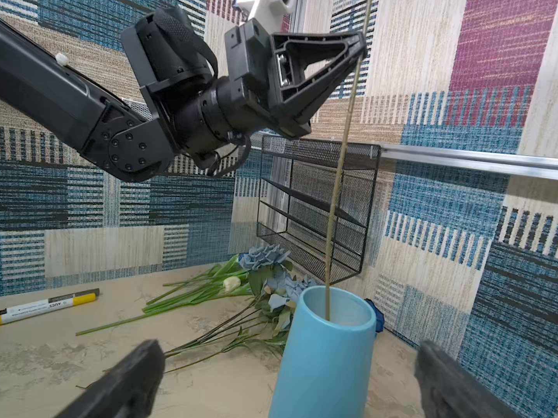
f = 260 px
Prompt: Sideways distance, fingertips to the blue vase at (x=316, y=413)?
a) left by 2.5 cm
b) right by 2.5 cm
Response: b) right by 2.5 cm

Prompt: Question for the scene: gripper goes 10 cm ahead in its facing direction — is the blue vase at (x=316, y=413) still beyond it?
a) Yes
b) No
Response: b) No

Prompt: How big a vertical shift, in the gripper's own frame, aims the gripper at the blue vase at (x=316, y=413)?
a) down by 15.1 cm
b) up by 15.1 cm
Response: a) down by 15.1 cm

